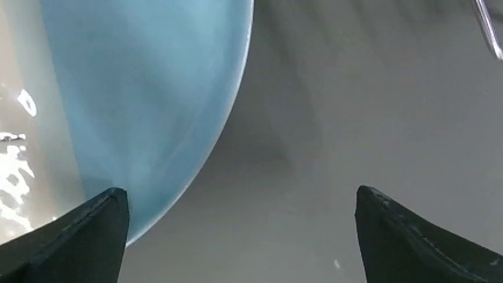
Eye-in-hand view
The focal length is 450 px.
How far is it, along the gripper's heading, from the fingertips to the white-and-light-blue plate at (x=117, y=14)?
Roughly 3.1 centimetres.

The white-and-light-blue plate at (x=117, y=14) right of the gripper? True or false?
false

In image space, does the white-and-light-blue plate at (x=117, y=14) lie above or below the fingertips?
Above.

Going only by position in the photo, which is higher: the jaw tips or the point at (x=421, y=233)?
The jaw tips.

